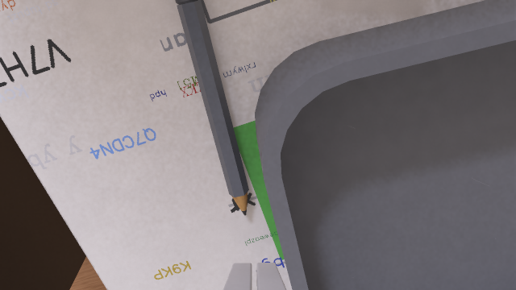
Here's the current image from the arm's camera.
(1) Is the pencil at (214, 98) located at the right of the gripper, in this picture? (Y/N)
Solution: N
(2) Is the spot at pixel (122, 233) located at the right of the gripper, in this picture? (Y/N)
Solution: N
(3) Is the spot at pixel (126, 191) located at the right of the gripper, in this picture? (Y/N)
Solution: N
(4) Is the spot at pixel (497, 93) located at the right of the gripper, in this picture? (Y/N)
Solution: Y
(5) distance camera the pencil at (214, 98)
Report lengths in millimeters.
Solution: ~190 mm
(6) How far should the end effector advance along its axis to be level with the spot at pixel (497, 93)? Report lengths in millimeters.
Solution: ~121 mm
